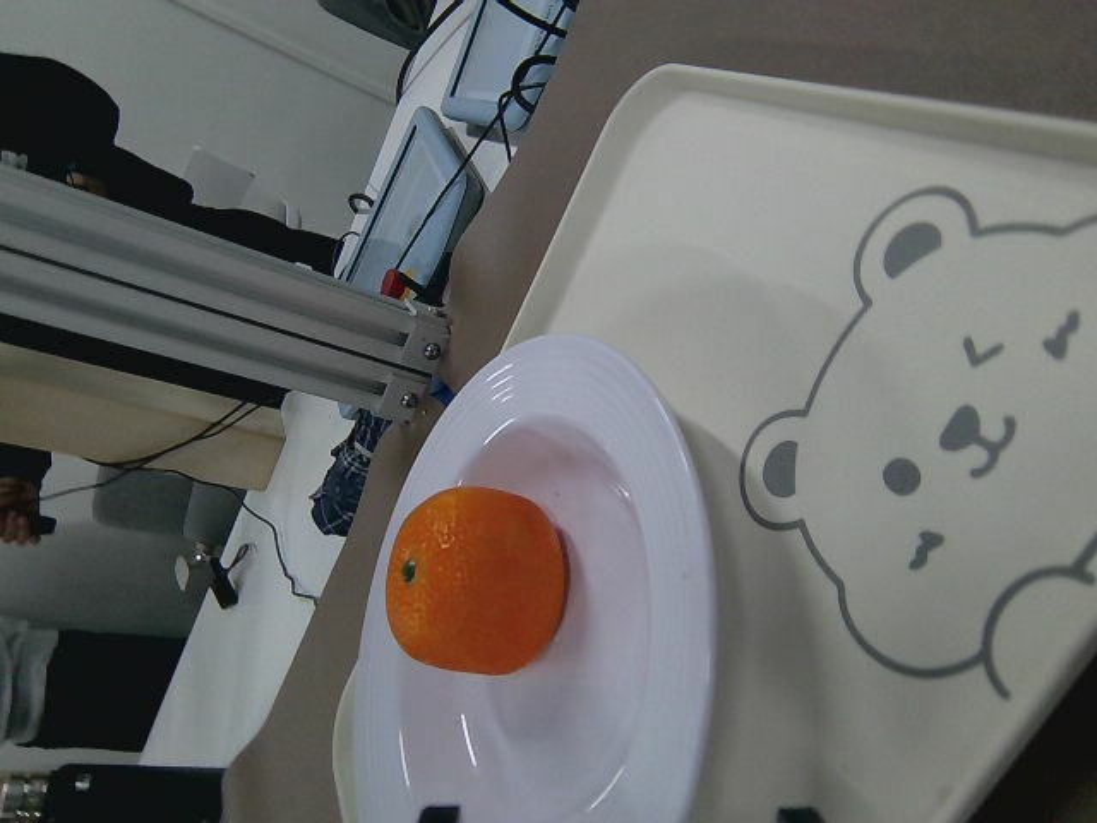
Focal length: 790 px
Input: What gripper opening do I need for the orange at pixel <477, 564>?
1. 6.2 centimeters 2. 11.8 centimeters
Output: 1
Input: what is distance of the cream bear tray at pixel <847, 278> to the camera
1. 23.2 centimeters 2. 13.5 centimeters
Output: 1
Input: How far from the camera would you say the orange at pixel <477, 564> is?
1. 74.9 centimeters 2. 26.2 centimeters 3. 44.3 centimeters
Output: 2
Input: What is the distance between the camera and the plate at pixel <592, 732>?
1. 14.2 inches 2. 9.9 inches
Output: 2
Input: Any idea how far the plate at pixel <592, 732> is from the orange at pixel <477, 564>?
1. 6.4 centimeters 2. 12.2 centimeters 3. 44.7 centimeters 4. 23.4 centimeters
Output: 1
